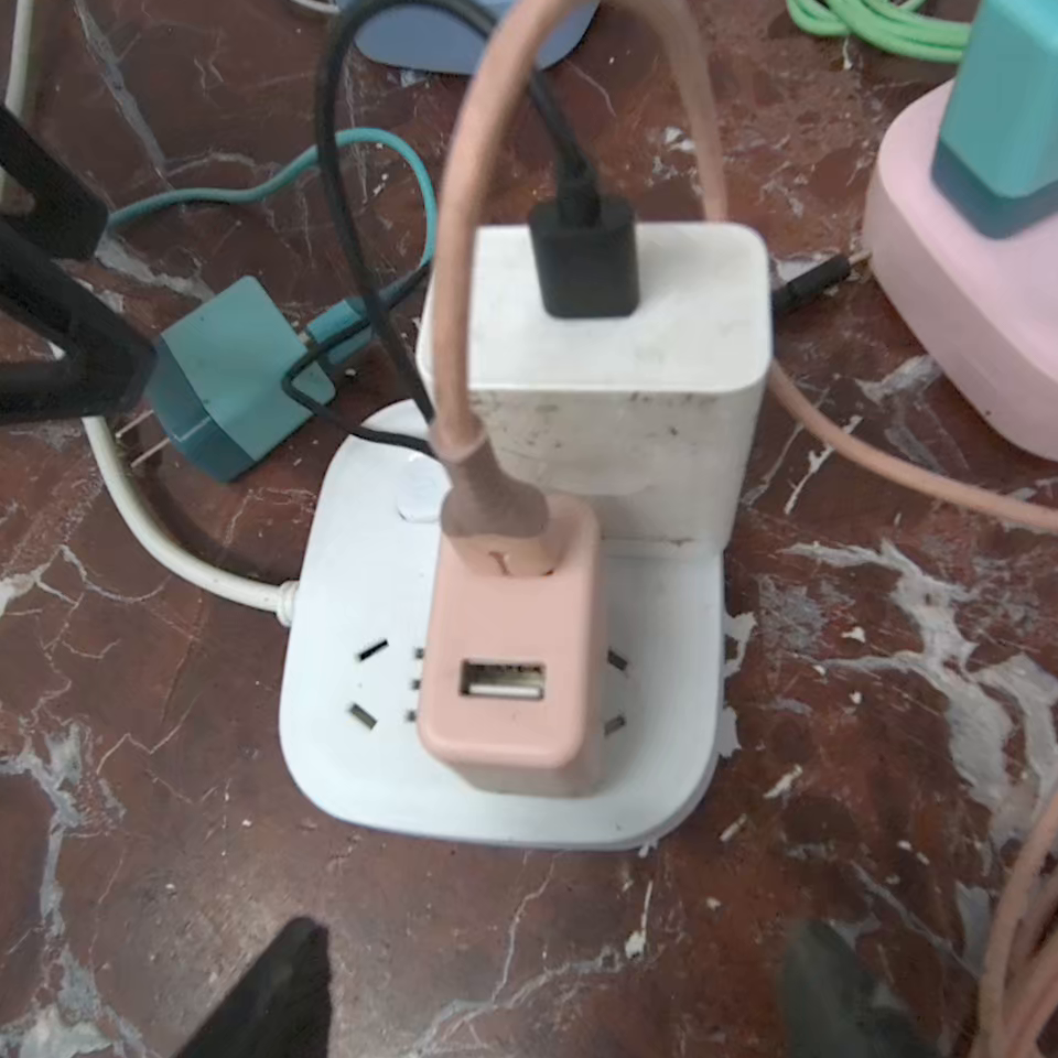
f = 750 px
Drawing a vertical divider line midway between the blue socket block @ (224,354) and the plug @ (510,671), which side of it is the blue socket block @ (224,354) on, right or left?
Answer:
left
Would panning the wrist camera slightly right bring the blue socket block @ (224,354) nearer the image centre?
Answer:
no
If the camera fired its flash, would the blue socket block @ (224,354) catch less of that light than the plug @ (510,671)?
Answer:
yes
